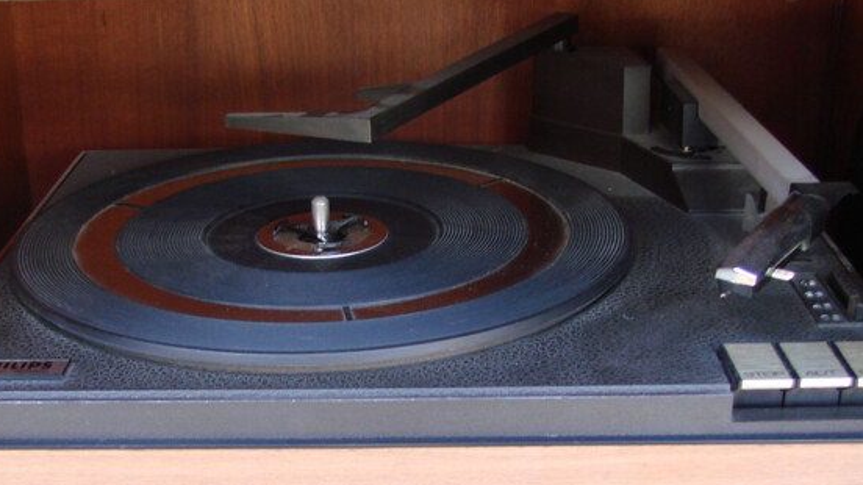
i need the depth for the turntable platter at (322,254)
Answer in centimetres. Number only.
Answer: 84.9
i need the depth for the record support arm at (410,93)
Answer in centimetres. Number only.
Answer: 85.7
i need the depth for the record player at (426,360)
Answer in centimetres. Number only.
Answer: 76.7
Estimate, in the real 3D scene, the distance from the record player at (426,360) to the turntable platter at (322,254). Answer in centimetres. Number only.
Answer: 10.2
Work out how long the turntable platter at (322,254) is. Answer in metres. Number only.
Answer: 0.258
